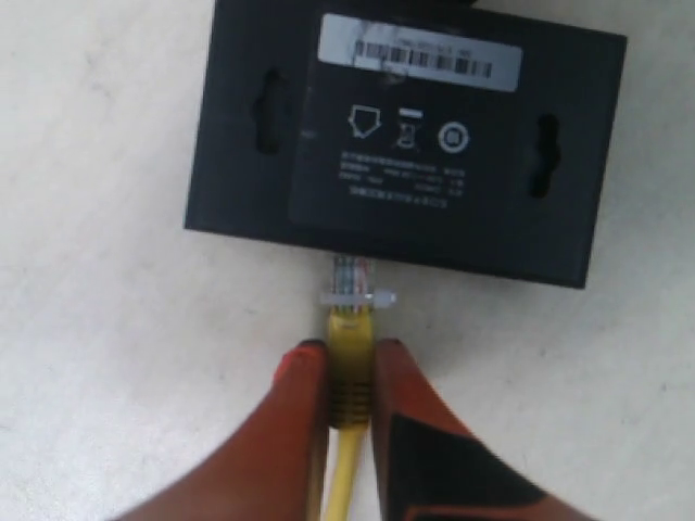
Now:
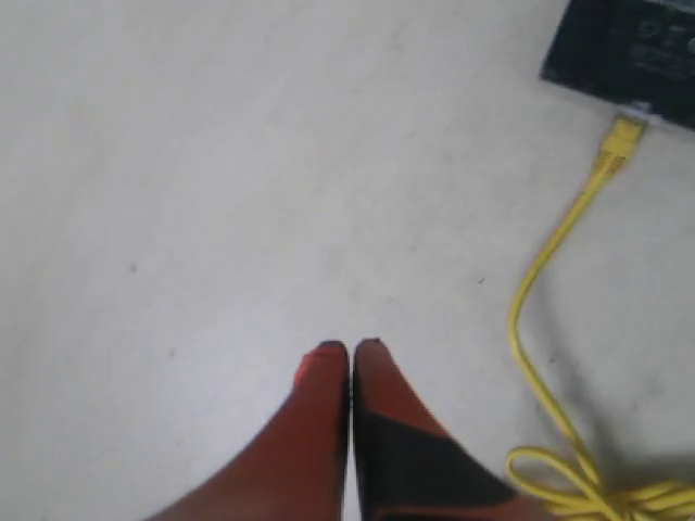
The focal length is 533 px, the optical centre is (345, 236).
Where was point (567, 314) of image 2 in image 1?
out of view
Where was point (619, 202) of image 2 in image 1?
[514, 393]
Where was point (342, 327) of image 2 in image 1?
out of view
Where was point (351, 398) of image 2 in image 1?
on the gripper
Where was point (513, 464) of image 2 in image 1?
out of view
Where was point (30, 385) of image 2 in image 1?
out of view
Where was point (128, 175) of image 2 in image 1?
out of view
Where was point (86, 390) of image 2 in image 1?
out of view
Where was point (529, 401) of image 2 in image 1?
out of view
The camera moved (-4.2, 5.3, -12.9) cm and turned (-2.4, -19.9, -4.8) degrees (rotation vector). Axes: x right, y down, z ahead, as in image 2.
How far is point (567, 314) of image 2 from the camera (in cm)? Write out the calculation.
Match in image 1: out of view, so can't triangulate
Depth: about 25.1 cm
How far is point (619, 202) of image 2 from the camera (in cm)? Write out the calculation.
Match in image 1: (514, 393)
Lens distortion: small
Corrected for the turn = (514, 393) rotated by (2.4, 19.9, 4.8) degrees = (732, 421)
Parallax in y = 421 - 202 = 219 px
Pixels from centre = 421 - 236 = 185 px
Depth = (focal length * move down - pixels from centre * move ahead) / parallax = (533 * 5.3 - 185 * (-12.9)) / 219 = (2824.9 - (-2386.5)) / 219 = 5211.4 / 219 = 23.8 cm
